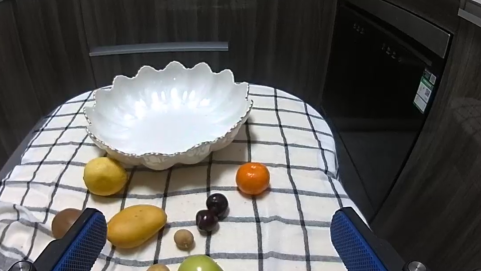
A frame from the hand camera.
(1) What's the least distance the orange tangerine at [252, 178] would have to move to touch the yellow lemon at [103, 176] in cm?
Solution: 15.2
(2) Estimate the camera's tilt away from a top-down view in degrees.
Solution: 53
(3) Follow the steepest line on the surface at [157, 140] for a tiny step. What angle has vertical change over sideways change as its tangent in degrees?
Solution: 0
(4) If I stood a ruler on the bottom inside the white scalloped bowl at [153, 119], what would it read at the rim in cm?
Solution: 6.3
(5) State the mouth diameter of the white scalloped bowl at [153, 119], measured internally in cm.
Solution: 27.1
